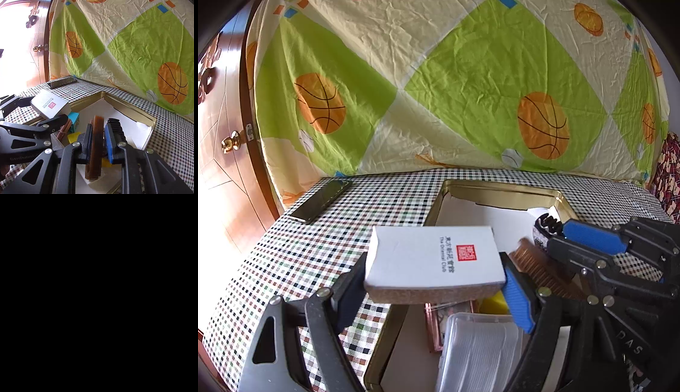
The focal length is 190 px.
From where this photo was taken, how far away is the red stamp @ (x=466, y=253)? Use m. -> 0.098 meters
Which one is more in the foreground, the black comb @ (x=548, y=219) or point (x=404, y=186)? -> the black comb @ (x=548, y=219)
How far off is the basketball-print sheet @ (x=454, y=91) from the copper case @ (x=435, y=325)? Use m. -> 0.370 meters
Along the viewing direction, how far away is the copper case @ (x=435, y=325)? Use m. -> 0.116 meters
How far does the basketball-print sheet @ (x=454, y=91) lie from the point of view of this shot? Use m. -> 0.308 meters
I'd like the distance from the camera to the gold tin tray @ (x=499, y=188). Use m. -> 0.273 meters
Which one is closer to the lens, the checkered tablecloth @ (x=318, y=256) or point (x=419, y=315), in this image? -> point (x=419, y=315)
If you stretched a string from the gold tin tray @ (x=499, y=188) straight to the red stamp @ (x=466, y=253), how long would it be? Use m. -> 0.201 meters
